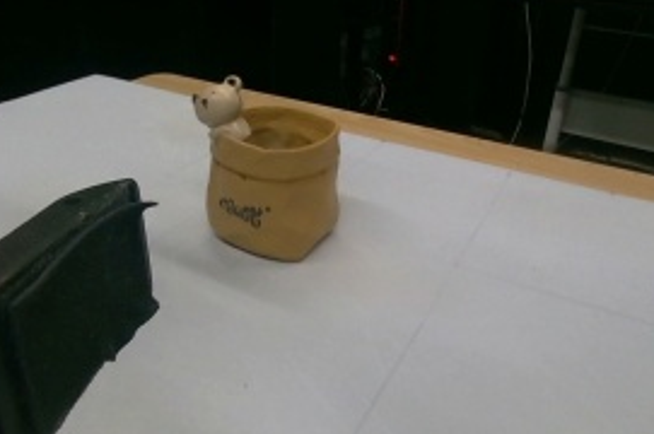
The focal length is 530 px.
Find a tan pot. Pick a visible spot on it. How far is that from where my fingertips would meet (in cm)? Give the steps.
Where the fingertips would meet: pixel (402, 223), depth ≈ 11.2 cm
Tan pot: pixel (273, 184), depth ≈ 29.9 cm
Ahead = object depth - fingertip depth = 29.9 - 11.2 = 18.7 cm
Right of the fingertips ≈ -5.8 cm
Down from the fingertips ≈ -0.8 cm
Distance = sqrt(ahead^2 + right^2 + down^2) = sqrt(18.7^2 + (-5.8)^2 + (-0.8)^2) = 19.6 cm
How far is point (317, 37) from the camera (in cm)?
161.6
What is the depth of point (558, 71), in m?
1.634
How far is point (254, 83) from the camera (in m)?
1.559
